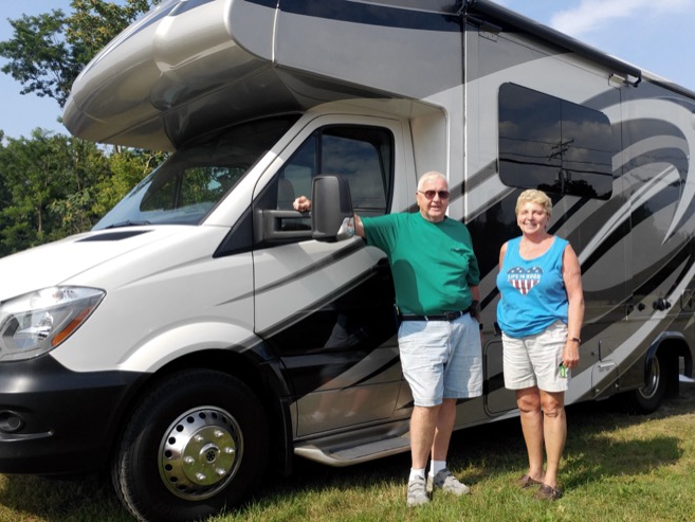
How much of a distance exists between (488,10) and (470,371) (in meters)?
2.52

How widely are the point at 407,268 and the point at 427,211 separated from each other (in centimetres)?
36

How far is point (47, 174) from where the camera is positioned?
32.6 metres

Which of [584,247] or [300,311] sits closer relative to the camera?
[300,311]

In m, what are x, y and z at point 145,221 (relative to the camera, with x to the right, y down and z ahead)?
(-1.26, -0.24, 4.31)

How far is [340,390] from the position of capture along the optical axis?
423 centimetres

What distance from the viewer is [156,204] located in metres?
4.50

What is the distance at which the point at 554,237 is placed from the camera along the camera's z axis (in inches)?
166

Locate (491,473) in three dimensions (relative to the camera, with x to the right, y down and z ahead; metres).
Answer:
(0.98, 1.44, 4.69)

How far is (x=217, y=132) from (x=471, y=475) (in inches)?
114

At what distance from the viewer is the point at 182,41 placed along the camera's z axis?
12.7 ft

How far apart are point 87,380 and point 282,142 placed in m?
1.77

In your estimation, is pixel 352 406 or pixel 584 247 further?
pixel 584 247

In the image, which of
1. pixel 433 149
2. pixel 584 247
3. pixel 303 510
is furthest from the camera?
pixel 584 247

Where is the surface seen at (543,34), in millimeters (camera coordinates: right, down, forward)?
(1511, -1748, 5336)

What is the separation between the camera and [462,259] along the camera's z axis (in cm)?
413

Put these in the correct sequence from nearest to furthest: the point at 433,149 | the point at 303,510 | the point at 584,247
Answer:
1. the point at 303,510
2. the point at 433,149
3. the point at 584,247

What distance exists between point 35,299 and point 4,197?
58402 mm

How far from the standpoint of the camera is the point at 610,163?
19.8ft

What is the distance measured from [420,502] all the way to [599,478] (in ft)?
4.60

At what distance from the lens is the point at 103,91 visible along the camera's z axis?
15.2 ft

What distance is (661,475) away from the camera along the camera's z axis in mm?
4657
